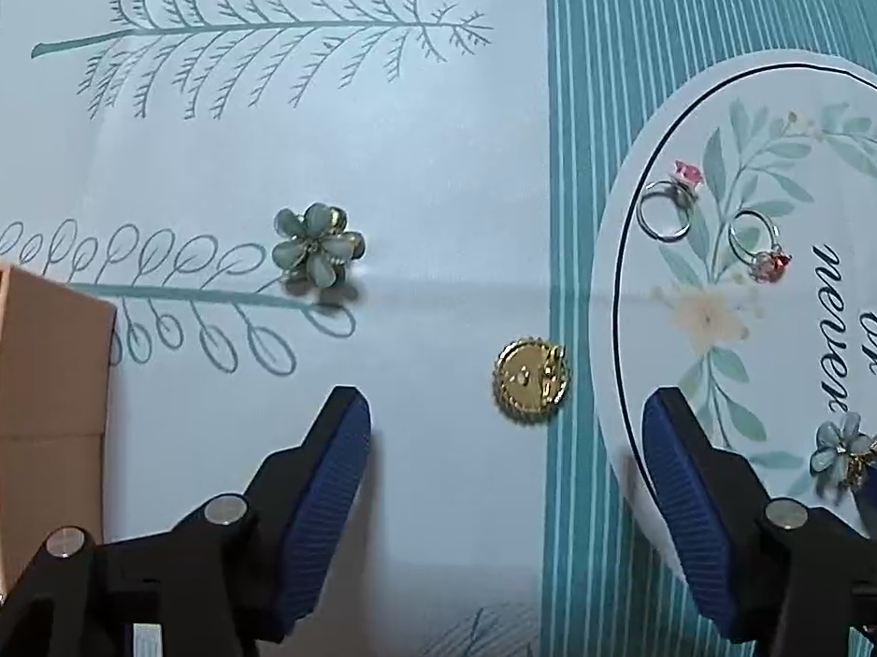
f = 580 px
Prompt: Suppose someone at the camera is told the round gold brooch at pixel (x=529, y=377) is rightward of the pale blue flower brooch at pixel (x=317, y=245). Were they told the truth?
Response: yes

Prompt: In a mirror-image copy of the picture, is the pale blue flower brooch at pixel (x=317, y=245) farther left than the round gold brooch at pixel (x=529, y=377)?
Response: no

